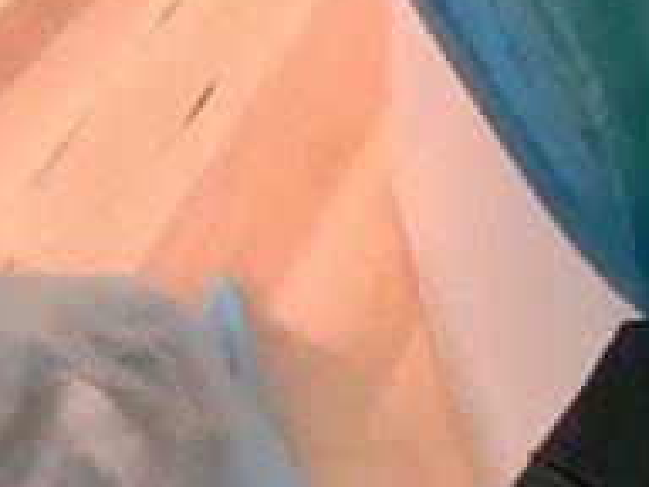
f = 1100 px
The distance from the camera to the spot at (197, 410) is 281 millimeters.
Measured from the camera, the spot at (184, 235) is 374 millimeters away.
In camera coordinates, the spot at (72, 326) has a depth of 290 millimeters.
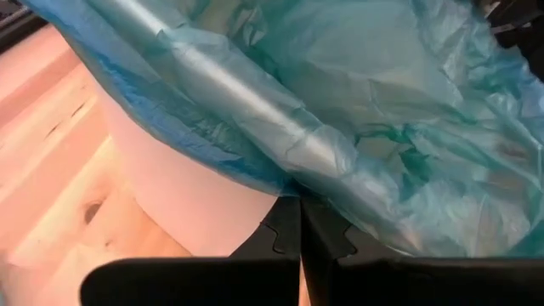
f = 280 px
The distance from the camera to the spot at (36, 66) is 380 millimeters.
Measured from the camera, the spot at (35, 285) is 264 millimeters away.
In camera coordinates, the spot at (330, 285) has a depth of 63 millimeters.
